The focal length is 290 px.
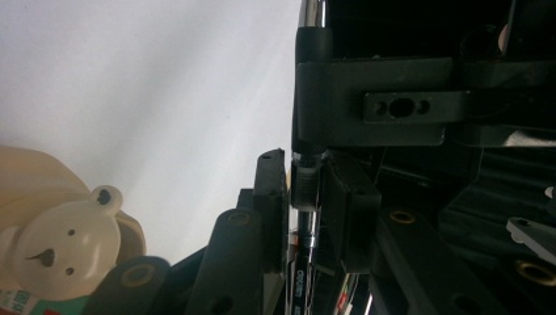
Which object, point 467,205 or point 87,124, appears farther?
point 467,205

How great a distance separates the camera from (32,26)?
0.138 meters

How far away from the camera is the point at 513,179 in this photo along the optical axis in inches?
69.97

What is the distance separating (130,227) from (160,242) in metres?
0.147

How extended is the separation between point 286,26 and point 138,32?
22.6 cm

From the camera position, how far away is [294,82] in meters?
0.433

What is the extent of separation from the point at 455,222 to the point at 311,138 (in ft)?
6.861

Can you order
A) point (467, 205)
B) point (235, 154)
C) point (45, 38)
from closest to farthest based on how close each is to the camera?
point (45, 38) → point (235, 154) → point (467, 205)

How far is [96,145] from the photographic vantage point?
0.181 m

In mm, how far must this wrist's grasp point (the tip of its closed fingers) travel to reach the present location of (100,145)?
144

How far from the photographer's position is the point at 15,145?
0.470ft

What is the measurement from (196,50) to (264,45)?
114 millimetres

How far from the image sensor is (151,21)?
194 millimetres

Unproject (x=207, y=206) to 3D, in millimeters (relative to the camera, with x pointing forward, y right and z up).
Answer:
(312, -76, -54)

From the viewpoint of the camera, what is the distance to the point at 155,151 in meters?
0.226

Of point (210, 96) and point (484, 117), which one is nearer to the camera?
point (484, 117)

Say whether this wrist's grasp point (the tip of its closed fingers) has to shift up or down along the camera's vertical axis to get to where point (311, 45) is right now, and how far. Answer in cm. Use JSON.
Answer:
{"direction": "up", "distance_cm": 3.8}

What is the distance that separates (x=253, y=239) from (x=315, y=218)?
0.032m

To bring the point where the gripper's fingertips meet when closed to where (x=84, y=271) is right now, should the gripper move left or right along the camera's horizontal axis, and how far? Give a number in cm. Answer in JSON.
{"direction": "left", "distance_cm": 6.5}

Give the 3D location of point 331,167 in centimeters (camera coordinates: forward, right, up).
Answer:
(8.7, 1.6, -0.3)

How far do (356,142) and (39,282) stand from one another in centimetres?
9.2

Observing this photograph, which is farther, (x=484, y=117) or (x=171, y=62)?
(x=171, y=62)

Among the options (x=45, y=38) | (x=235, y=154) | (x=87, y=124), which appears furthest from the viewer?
(x=235, y=154)

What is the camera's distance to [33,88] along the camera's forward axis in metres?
0.144

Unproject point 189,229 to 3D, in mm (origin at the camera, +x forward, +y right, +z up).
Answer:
(292, -90, -74)

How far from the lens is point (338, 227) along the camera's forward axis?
0.257 feet

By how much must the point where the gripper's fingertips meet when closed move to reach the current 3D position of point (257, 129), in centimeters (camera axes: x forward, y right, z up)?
(25.8, -3.4, 4.2)
